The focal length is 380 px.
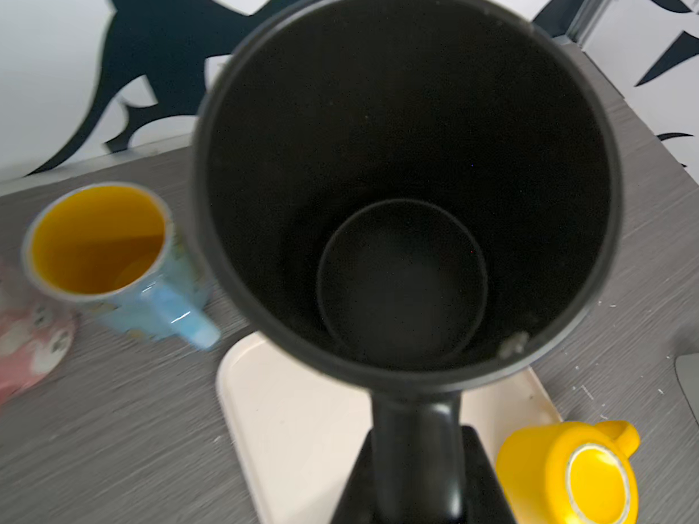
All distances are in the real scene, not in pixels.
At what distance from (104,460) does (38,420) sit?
0.202 ft

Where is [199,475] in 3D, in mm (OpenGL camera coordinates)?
(-117, -161, -352)

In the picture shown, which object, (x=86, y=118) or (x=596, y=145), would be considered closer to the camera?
(x=596, y=145)

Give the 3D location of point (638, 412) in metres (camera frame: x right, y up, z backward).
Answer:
(0.315, -0.155, -0.377)

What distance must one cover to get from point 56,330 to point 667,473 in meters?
0.58

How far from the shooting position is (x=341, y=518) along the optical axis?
0.215 ft

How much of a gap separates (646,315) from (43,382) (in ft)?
2.02

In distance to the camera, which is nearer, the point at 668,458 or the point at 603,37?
the point at 668,458

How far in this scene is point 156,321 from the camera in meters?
0.34

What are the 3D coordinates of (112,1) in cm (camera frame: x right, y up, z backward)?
(-20.3, 21.5, -36.3)

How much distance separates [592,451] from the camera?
26.9 cm

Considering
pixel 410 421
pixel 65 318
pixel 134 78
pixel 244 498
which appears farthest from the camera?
pixel 134 78

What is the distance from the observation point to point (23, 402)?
369mm

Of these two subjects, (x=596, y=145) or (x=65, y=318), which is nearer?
(x=596, y=145)

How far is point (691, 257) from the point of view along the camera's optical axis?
0.45 meters

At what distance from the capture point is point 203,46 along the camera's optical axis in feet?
1.39

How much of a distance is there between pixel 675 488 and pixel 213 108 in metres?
0.51

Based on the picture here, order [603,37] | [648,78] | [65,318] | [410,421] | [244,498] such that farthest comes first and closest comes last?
[603,37] > [648,78] > [65,318] > [244,498] > [410,421]

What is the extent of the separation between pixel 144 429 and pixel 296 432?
12.3 centimetres

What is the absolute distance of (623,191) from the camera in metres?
0.06

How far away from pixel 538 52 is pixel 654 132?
74.7 centimetres

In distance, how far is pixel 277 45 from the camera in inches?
3.20

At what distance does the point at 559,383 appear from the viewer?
0.39 m
